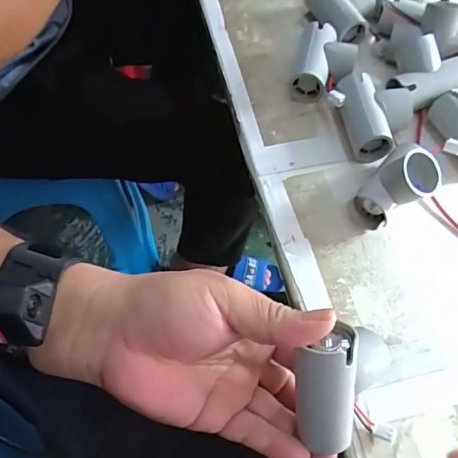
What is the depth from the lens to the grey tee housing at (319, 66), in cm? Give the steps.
Edges: (328, 23), (304, 101)
Actual size across the view ~ 7.7 cm
Size in pixels = sqrt((328 - 304)**2 + (101 - 23)**2) = 82 px
Focal length ~ 470 px
Depth = focal length * actual size / size in pixels = 470 * 7.7 / 82 = 44.1 cm
